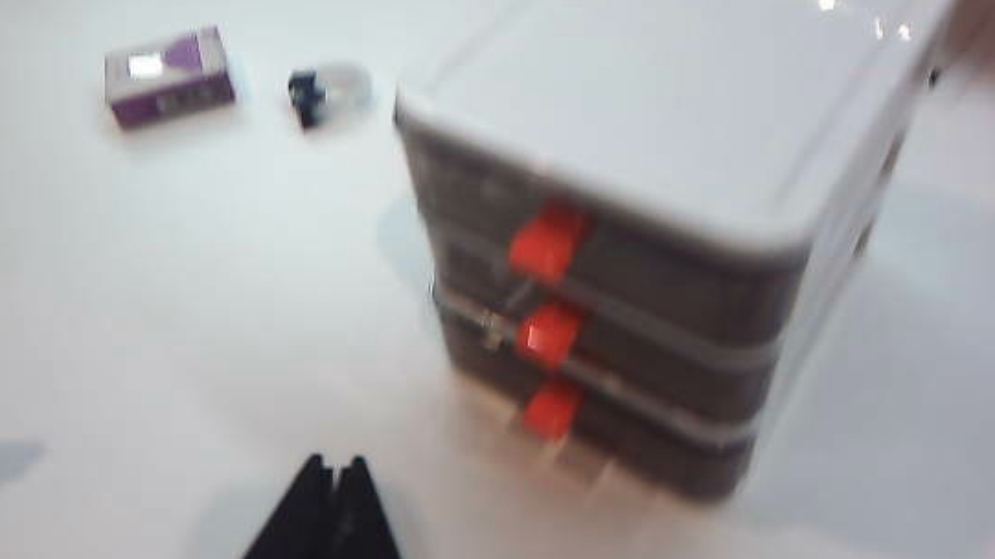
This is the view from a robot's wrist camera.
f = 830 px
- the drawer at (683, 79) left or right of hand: right
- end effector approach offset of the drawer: 169 millimetres
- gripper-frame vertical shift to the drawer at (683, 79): down 28 millimetres
